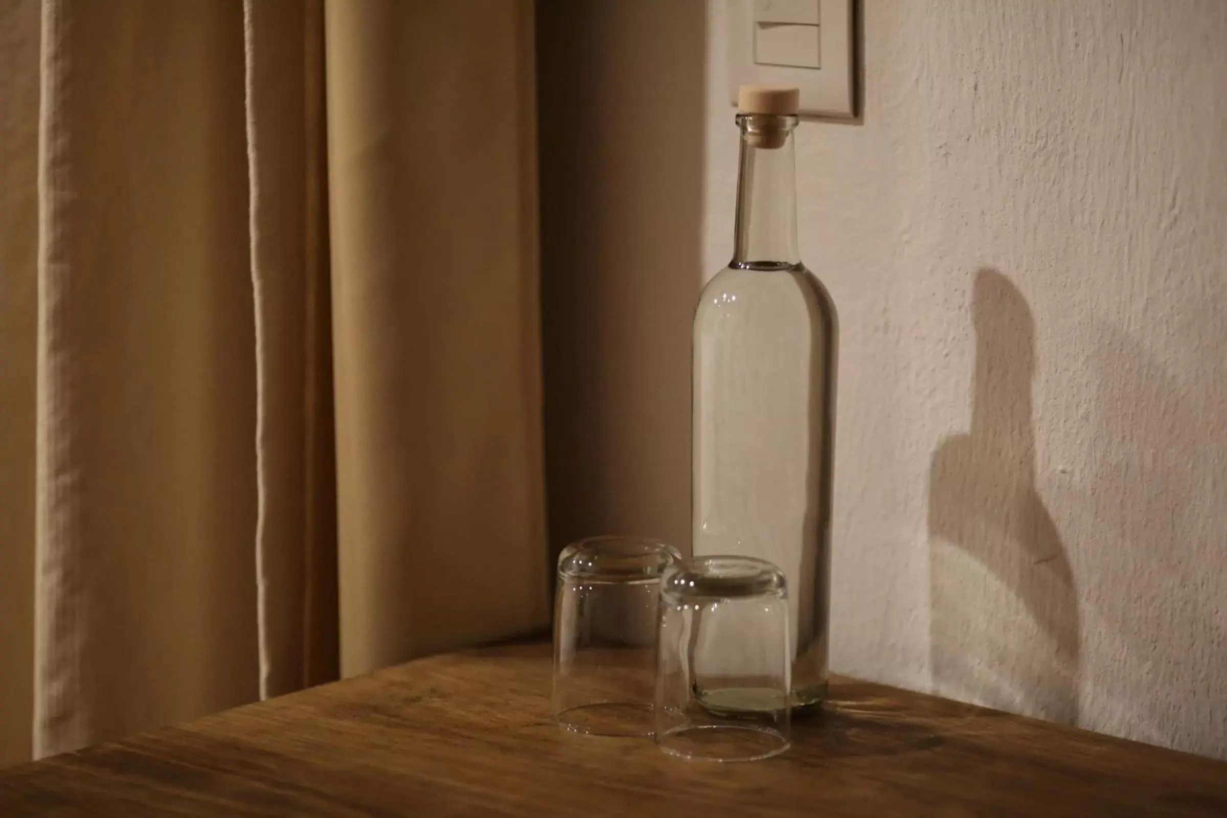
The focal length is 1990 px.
The span of the bottle neck from edge to edge is 2.8 centimeters.
Based on the photo, the length of the drinking glass located at (608, 634) is estimated at 10.1 centimeters.
Measured across, the glass bottle located at (771, 390) comes to 6.9 centimeters.
Physically, the bottle neck is about 7.6 centimeters in length.
Taking depth into account, the bottle neck located at (766, 194) and the glass bottle located at (771, 390) are 9.9 centimeters apart.
The span of the glass bottle located at (771, 390) along its longest direction is 31.1 centimeters.
The distance from the camera to the glass bottle located at (771, 390) is 100.0 centimeters.
